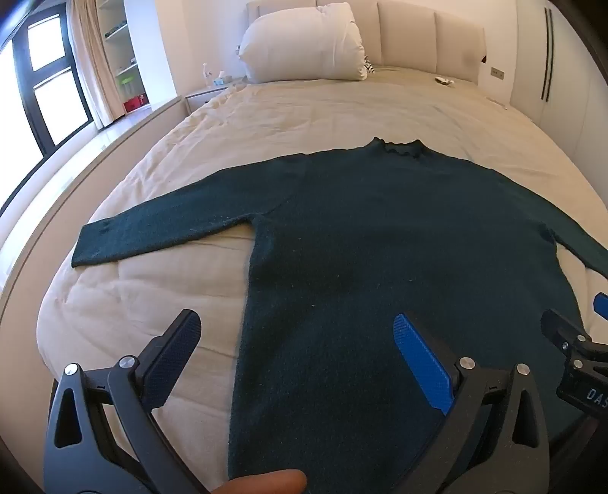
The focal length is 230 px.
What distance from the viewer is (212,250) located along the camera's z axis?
0.982 ft

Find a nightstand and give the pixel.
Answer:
(205, 95)

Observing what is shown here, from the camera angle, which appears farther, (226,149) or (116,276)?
(226,149)

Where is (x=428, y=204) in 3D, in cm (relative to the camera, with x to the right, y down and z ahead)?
(18.8, -6.3, 30.2)

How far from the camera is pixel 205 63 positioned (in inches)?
59.73

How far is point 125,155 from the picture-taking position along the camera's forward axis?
1.226 m

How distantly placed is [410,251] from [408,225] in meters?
0.045

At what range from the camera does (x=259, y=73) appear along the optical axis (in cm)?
105.0

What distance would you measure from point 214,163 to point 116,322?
42.0cm

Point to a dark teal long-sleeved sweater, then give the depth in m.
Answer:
(361, 243), 0.273 m

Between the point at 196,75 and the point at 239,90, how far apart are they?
1.053 metres

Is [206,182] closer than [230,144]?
Yes

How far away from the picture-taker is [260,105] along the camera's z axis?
0.812 meters

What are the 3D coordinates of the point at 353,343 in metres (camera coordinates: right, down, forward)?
(0.050, 0.086, 0.197)

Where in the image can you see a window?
(46,76)

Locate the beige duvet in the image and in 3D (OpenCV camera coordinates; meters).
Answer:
(304,110), at (0.025, -0.480, 0.734)

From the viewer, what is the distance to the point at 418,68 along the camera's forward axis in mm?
1296

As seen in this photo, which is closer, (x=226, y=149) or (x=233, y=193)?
(x=233, y=193)

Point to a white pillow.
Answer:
(304, 42)

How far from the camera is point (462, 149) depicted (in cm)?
54.1

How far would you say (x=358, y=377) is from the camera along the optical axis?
0.577 feet

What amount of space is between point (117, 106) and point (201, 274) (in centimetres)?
240.5
